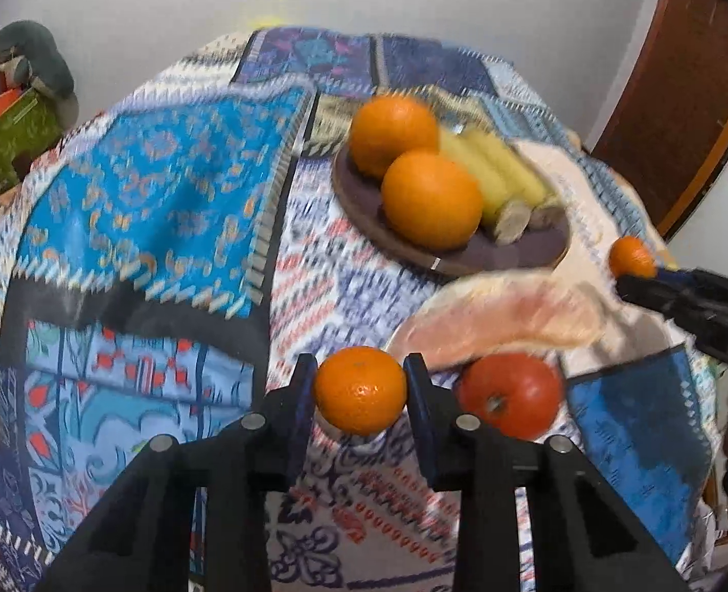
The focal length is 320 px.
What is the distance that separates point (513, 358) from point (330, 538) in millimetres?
106

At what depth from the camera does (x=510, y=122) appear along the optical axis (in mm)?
375

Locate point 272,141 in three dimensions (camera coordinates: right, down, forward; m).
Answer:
(-0.074, -0.124, 0.225)

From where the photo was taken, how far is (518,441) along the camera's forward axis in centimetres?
7.1

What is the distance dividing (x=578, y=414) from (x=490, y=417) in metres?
0.080

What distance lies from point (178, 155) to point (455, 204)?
0.671 feet

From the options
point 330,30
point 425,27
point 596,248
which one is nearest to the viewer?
point 596,248

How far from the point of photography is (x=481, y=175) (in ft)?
0.660

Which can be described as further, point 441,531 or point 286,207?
point 286,207

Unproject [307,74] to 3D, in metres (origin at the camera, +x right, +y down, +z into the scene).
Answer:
(-0.069, -0.268, 0.309)

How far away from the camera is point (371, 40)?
0.433 meters

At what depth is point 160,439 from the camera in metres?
0.065

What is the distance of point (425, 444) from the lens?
3.20 inches

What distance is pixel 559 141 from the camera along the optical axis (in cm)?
38.6

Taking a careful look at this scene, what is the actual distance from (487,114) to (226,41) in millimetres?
407

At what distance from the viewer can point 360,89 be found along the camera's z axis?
1.161ft

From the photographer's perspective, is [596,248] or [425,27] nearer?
[596,248]
